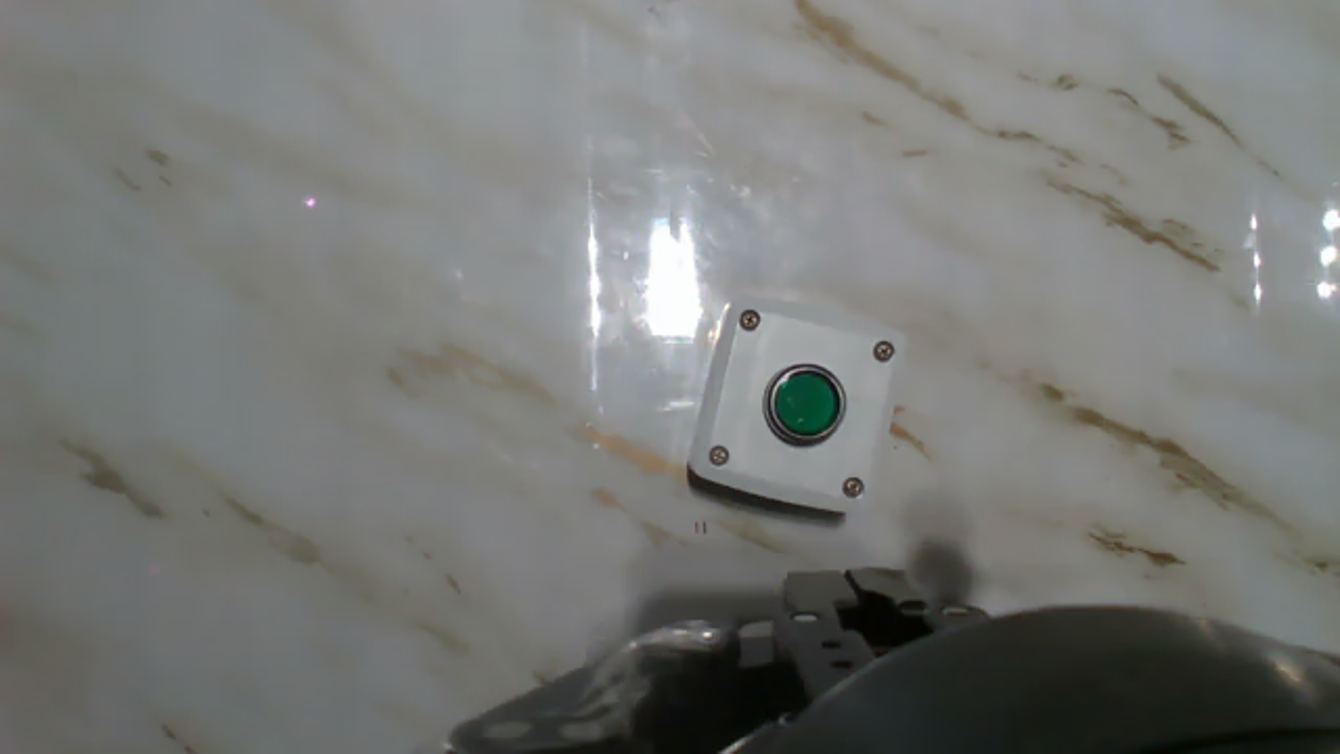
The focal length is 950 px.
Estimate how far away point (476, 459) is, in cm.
42.5
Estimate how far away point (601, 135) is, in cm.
43.3
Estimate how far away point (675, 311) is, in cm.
43.1
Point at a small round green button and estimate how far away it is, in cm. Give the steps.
Location: (807, 401)
Opposite edges: (775, 405), (838, 405)
Apparent size = 838 - 775 = 63 px
Real size ~ 2.3 cm
Distance = focal length * real size / apparent size = 950 * 2.3 / 63 = 34.7 cm
